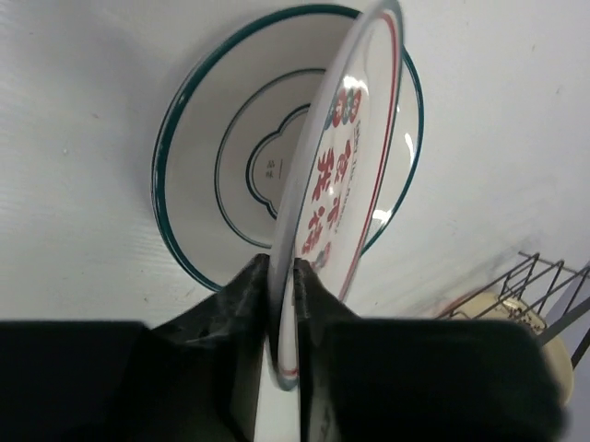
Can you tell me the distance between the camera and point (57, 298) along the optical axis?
19.3 centimetres

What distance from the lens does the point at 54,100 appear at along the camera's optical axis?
5.94 inches

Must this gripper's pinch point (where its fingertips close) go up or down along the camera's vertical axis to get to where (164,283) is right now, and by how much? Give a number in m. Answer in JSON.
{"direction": "down", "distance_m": 0.020}

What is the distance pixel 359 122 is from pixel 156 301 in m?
0.162

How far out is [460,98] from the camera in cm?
28.0

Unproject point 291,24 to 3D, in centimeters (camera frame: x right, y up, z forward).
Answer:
(-0.2, 10.3, 18.5)

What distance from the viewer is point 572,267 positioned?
671 mm

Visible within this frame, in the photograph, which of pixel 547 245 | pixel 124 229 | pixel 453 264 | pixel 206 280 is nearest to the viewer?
pixel 124 229

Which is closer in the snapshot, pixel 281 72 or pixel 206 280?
pixel 281 72

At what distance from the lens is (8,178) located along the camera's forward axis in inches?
6.13

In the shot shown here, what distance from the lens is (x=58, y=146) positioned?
0.159 m

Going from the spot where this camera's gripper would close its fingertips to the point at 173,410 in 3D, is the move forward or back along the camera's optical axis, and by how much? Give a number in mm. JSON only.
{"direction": "back", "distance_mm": 102}

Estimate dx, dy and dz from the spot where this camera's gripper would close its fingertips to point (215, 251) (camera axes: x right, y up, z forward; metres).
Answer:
(-0.044, -0.001, 0.079)

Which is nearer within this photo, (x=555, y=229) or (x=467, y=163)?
(x=467, y=163)

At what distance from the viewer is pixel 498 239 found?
439mm

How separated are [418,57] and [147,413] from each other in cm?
25.9

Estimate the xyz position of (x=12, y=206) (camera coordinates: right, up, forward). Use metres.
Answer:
(-0.128, 0.008, 0.162)

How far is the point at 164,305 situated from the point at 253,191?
92mm

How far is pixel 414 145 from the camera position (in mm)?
278

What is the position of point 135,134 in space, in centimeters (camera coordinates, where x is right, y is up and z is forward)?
(-7.7, 4.3, 17.3)

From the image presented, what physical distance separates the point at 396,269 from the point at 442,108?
0.154 metres

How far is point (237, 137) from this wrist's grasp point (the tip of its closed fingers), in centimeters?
8.6

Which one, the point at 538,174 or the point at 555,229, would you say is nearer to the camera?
the point at 538,174

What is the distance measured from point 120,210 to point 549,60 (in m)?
0.367

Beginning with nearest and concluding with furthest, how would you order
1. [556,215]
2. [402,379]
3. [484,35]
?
[402,379] → [484,35] → [556,215]

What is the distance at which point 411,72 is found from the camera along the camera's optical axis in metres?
0.239

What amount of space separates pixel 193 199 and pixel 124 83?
2.69 inches
